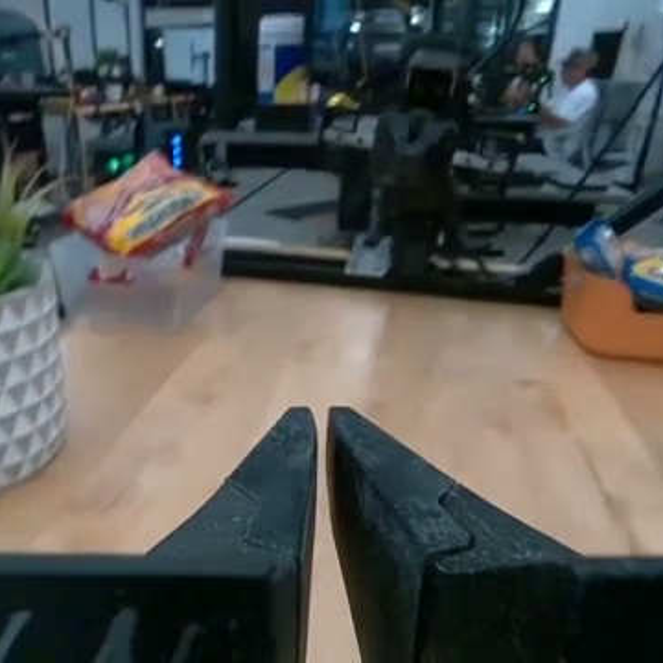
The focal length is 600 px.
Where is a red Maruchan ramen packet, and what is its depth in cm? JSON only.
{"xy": [157, 209], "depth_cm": 59.8}
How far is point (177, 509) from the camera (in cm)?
36.3
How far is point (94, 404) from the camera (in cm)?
47.7
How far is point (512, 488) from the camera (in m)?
0.39
